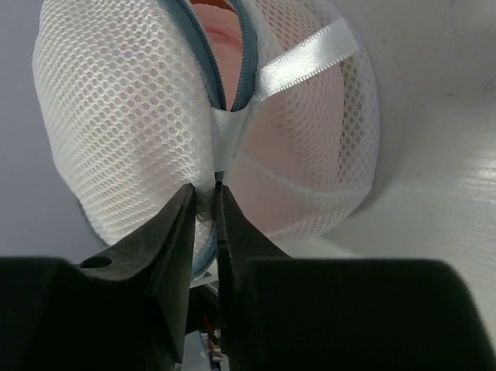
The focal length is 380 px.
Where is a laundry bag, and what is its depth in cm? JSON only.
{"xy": [146, 115], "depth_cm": 13.9}
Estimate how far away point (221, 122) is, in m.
0.13
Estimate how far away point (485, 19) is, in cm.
13.8
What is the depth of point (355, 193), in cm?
19.4
